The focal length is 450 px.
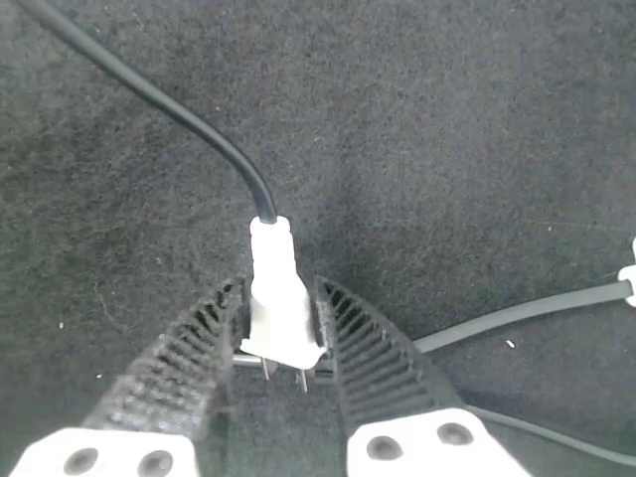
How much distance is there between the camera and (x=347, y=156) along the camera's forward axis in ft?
0.463

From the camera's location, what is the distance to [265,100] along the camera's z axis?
142mm

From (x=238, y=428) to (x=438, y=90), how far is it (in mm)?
124

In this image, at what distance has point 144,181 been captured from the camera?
0.145m

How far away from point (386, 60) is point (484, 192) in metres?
0.051

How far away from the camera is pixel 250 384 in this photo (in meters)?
0.144

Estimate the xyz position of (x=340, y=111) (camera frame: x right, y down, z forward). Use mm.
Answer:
(9, -37, 141)

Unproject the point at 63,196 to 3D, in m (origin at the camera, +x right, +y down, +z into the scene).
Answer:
(-0.081, -0.011, 0.147)

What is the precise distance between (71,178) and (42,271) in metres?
0.032

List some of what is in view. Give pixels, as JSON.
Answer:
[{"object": "white two-prong plug", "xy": [273, 260]}]

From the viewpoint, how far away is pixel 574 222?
13.7cm

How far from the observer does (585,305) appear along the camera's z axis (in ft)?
0.452

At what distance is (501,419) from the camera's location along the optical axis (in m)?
0.140

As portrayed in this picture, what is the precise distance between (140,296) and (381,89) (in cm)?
10.1

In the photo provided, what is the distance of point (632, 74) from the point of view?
135 millimetres
